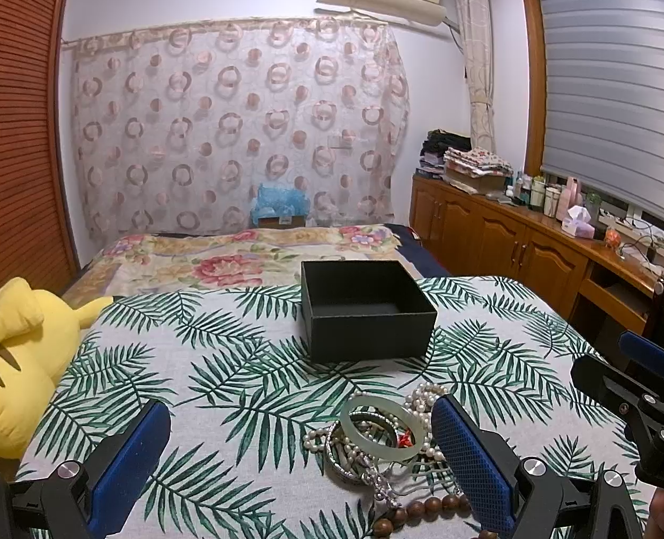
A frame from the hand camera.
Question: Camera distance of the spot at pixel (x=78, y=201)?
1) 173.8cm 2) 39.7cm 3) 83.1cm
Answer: 1

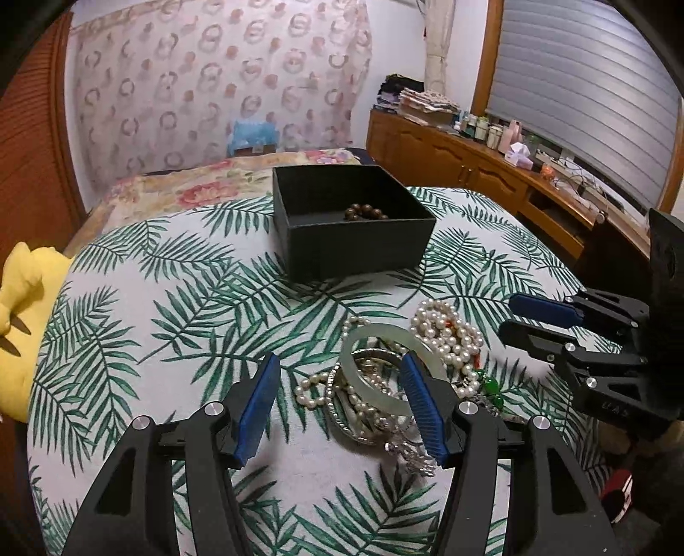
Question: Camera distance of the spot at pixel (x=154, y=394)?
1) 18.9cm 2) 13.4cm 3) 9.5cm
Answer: 2

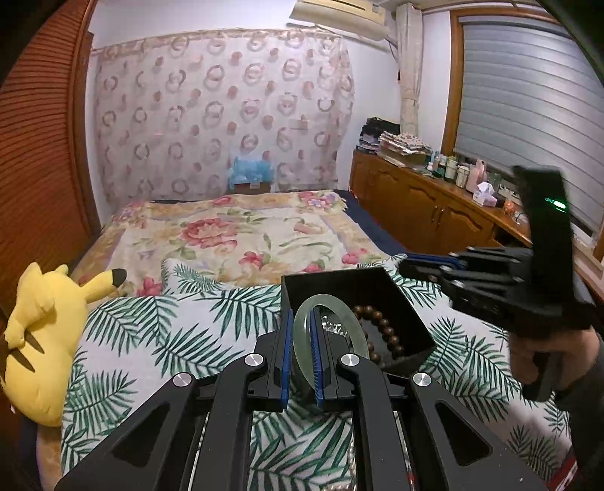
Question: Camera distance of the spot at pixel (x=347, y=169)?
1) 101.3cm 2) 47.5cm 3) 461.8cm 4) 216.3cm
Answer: 4

